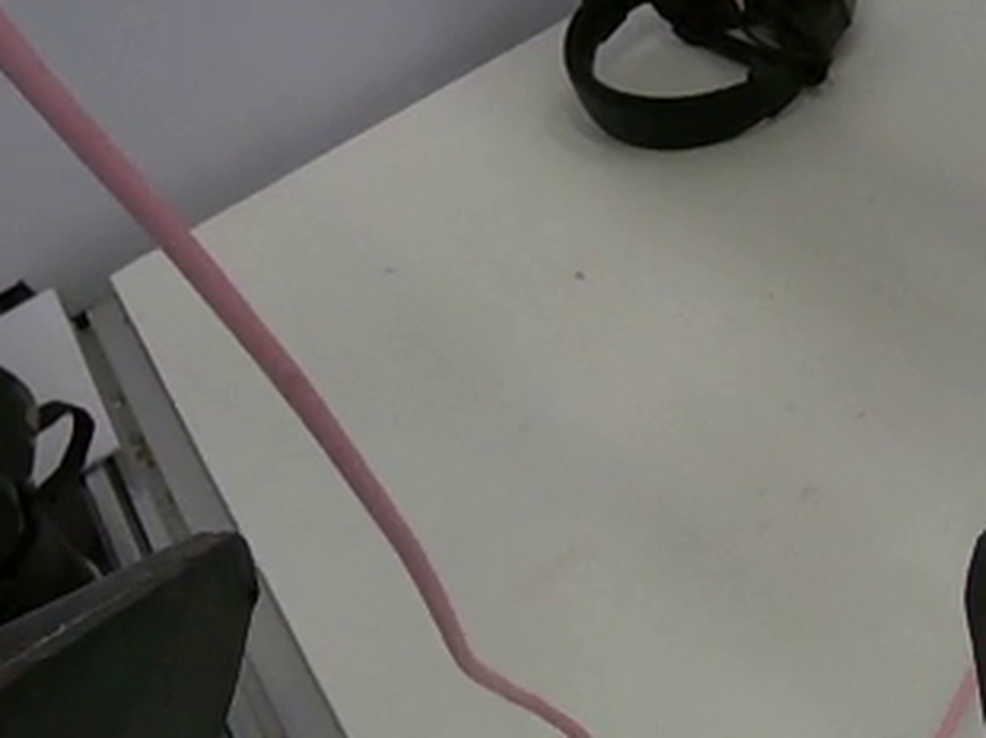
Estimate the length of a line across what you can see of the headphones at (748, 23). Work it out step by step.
True size: about 16.9 cm
Edges: (570, 23), (850, 23)
Size in the image = 850 - 570 = 280 px
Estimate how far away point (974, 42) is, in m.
0.695
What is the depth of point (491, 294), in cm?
65.3
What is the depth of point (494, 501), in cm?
55.0
